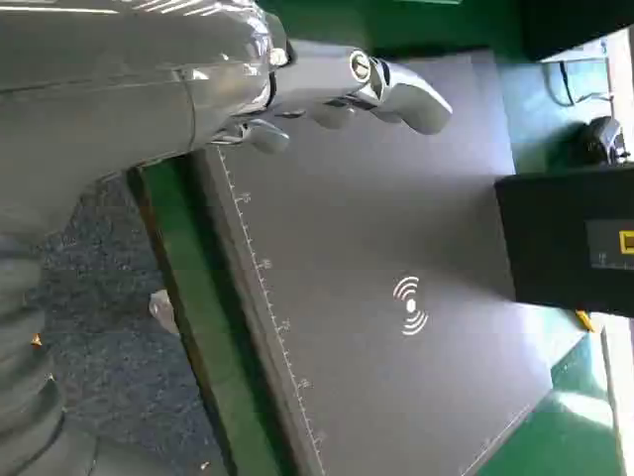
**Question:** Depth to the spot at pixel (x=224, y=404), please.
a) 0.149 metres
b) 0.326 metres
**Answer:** b) 0.326 metres

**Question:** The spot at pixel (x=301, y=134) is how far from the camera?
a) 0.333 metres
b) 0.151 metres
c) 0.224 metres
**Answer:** a) 0.333 metres

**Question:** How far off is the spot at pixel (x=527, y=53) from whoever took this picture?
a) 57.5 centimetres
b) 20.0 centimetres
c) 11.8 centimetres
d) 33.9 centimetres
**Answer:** a) 57.5 centimetres

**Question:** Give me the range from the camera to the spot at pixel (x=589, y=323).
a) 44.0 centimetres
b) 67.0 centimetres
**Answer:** b) 67.0 centimetres

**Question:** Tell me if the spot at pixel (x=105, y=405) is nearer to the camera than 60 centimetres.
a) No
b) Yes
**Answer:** a) No

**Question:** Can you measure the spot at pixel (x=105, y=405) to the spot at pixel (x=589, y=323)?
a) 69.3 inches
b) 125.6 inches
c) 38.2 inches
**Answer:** c) 38.2 inches

